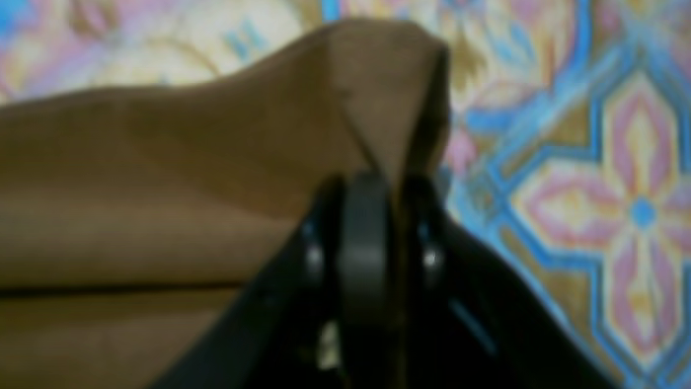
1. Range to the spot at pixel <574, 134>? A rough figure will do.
Roughly 19 cm.
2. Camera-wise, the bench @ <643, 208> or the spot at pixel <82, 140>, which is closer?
The spot at pixel <82, 140>.
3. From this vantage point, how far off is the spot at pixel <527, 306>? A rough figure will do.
Roughly 8 cm.
